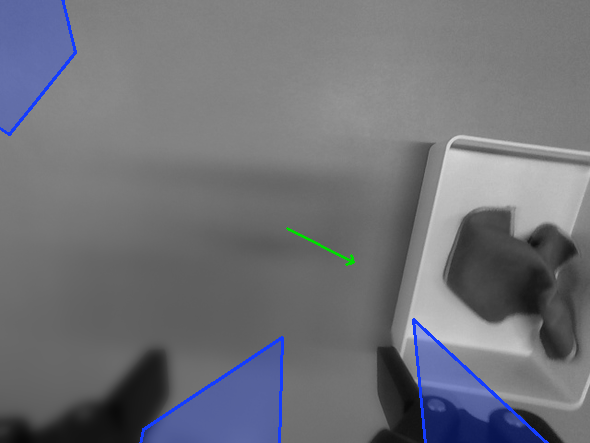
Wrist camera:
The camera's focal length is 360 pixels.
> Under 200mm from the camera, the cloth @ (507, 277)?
no
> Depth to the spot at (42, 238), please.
579mm
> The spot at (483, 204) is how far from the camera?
514mm
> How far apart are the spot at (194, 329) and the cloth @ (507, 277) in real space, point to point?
487mm
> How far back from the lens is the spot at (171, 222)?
555mm
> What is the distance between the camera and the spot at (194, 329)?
596mm
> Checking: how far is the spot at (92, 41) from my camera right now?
502mm
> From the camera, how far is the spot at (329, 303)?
565mm
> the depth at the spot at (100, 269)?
585mm
